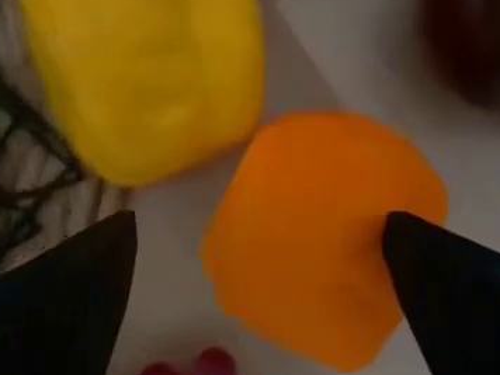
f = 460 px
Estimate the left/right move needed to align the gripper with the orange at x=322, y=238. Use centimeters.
1.4 centimeters to the right
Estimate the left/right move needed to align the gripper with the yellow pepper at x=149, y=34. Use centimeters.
3.1 centimeters to the left
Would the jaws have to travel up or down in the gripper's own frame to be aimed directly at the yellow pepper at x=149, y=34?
up
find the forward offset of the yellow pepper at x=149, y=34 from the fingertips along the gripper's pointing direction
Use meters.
0.027 meters
